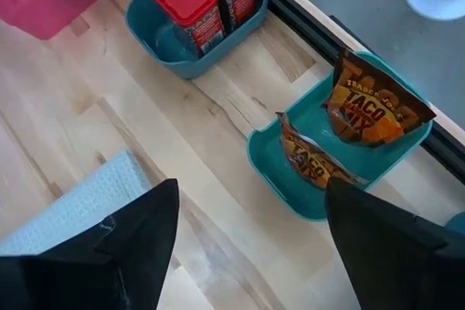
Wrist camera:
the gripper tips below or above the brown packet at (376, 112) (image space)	below
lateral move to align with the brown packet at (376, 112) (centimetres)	10.9 right
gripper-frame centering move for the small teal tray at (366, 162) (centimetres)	12.9 right and 6.9 down
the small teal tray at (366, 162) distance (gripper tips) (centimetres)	23.5
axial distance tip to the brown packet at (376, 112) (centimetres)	14.0
